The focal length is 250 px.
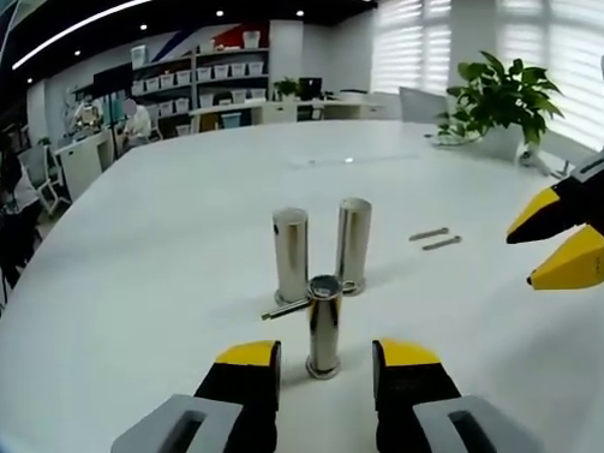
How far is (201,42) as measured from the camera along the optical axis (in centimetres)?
390.0

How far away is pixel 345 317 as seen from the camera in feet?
0.508

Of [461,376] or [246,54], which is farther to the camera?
[246,54]

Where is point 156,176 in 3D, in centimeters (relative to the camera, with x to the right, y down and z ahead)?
(-28.5, -9.8, 43.3)

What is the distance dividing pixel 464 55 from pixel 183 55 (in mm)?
4835

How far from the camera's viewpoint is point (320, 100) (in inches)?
128.56

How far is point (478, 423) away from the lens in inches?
1.60

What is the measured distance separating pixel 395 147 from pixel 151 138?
159.24 inches

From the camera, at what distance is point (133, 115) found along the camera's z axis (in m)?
3.030

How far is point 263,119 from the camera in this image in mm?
2601

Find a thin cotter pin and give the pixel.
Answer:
(281, 310)

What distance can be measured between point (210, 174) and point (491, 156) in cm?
79.3

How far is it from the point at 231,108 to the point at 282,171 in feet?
9.918

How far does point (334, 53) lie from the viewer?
458.5 centimetres

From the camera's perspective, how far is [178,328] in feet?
0.478

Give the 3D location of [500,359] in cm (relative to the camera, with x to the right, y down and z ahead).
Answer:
(12.3, 8.4, 10.7)

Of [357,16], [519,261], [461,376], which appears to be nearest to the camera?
[461,376]

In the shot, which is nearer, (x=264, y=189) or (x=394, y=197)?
(x=394, y=197)
